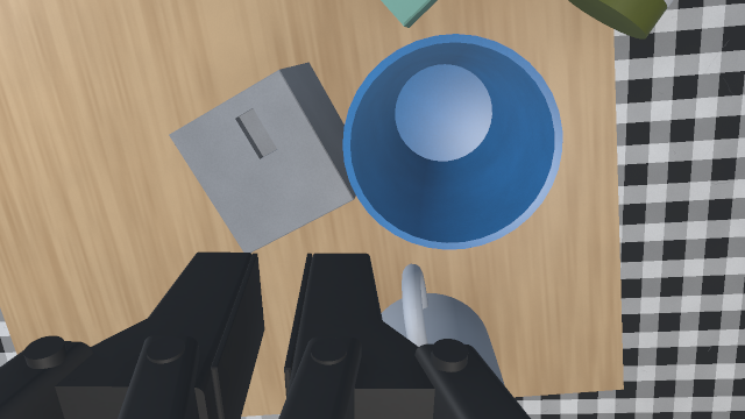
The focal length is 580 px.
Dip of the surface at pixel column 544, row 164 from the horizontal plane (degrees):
83°
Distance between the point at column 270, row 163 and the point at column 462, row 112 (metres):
0.114 metres
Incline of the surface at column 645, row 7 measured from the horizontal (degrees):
26°
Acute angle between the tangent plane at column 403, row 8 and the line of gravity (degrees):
90°
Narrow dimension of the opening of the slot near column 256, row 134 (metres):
0.010 metres
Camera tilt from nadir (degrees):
18°
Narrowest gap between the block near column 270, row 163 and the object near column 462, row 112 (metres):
0.014 metres
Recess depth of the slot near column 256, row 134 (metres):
0.006 metres
